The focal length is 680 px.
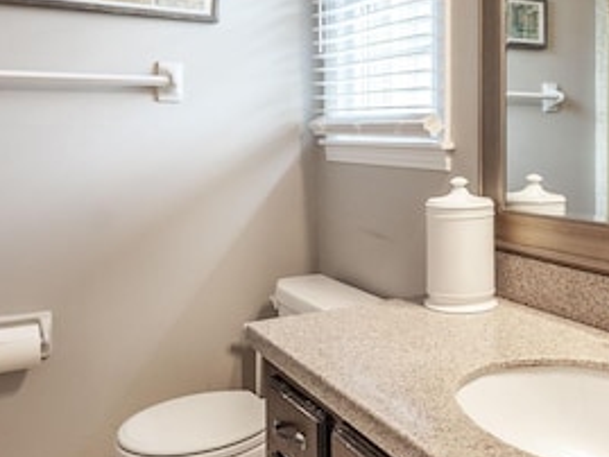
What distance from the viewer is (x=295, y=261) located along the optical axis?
251cm

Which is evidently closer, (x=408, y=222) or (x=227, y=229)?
(x=408, y=222)

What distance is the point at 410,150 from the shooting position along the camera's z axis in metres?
1.88

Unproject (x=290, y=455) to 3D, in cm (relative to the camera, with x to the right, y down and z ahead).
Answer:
(-1, 41, 133)

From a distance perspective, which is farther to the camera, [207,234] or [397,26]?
[207,234]

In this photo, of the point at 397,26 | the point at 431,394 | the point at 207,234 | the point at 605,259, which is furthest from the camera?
the point at 207,234

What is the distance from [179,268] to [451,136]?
1.05 m

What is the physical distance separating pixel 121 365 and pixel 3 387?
315mm

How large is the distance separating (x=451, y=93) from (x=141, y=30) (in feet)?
3.44

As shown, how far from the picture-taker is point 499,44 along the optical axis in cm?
152

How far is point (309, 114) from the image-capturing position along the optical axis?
2435 millimetres

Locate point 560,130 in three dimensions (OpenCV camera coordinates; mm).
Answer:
(560, -213, 1406)

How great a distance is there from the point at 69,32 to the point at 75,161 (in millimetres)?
388

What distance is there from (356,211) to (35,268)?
96 centimetres

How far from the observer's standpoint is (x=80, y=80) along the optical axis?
6.84 ft

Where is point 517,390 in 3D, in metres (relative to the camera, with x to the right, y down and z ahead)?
(0.37, 0.27, 1.16)

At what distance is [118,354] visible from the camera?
230 centimetres

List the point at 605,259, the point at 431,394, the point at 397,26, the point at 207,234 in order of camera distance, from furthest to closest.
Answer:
the point at 207,234
the point at 397,26
the point at 605,259
the point at 431,394

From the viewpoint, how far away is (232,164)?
92.7 inches

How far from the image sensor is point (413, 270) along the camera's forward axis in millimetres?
1934

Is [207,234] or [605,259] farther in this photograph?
[207,234]

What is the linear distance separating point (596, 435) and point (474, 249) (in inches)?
19.5

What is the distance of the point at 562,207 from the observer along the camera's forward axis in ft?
4.66
